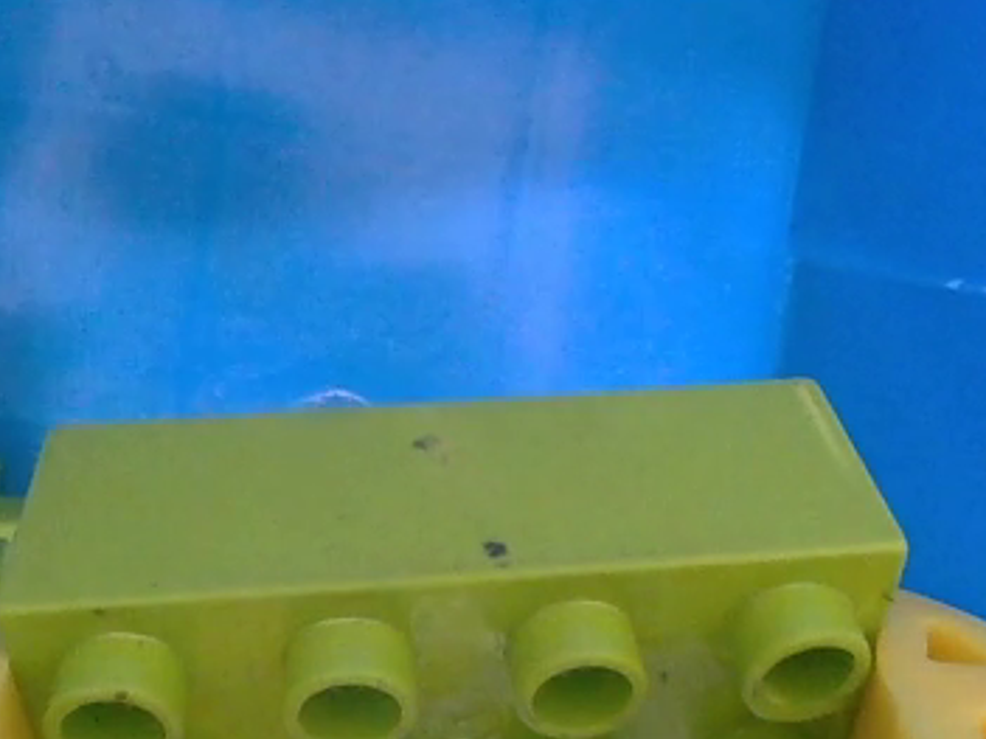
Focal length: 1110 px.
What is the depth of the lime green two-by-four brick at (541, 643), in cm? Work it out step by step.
Real size ≈ 6.2 cm
Edges: (16, 677), (883, 621)
Size in the image = √((883 - 16)² + (677 - 621)²) = 869 px
Distance = focal length · real size / size in the image = 1110 · 6.2 / 869 = 7.9 cm
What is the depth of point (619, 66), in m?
0.154
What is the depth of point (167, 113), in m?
0.143
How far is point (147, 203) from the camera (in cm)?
14.3
